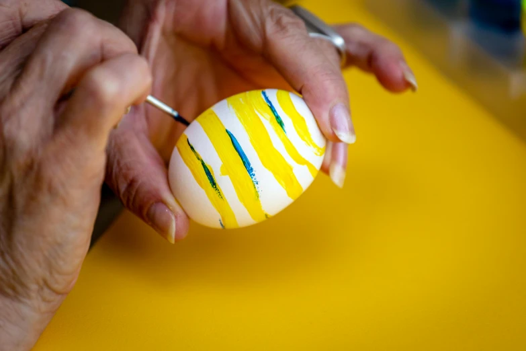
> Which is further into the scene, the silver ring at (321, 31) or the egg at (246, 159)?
silver ring
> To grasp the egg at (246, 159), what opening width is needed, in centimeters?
3.9
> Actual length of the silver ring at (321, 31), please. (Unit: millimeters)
28
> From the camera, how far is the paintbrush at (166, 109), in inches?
11.4
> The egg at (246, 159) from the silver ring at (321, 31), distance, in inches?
3.4
